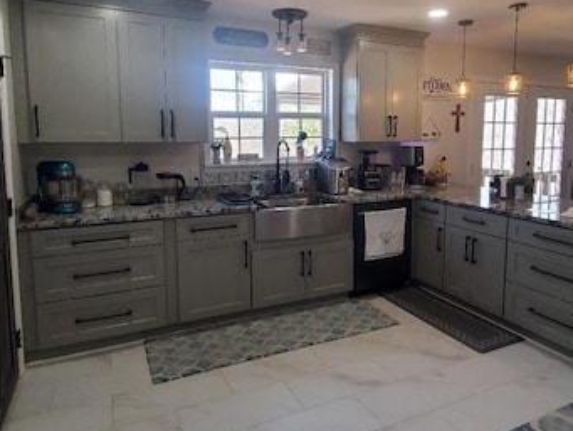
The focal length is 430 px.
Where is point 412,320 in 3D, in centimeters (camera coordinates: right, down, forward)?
(95, 77, 328)

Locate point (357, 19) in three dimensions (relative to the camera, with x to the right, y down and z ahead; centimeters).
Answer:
(62, -171, 362)

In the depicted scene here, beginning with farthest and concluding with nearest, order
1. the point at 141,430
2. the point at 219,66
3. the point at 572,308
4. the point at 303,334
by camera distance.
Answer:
the point at 219,66
the point at 303,334
the point at 572,308
the point at 141,430

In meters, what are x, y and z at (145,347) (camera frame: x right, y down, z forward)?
(-0.92, 0.85, 2.98)

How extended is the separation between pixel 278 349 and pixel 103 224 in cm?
136

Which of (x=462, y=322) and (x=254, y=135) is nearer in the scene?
(x=462, y=322)

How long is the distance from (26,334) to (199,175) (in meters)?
1.63

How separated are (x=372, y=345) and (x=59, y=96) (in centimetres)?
267

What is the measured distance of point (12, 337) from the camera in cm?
251

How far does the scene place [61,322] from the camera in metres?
2.79

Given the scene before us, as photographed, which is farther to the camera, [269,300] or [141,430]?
[269,300]

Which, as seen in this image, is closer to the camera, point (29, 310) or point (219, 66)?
point (29, 310)

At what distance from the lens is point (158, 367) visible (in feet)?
8.96

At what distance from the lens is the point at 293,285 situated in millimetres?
3415

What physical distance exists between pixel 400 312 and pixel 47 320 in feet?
7.99

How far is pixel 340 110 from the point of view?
414 cm

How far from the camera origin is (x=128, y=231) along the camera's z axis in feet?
9.40

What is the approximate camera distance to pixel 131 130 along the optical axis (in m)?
3.13

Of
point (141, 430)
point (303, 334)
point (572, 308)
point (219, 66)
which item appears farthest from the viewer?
point (219, 66)

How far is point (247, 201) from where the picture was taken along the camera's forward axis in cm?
344

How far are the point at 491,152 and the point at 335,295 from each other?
9.42 ft

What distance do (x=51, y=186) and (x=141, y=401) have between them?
61.7 inches

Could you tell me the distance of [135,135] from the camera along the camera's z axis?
3.14 m
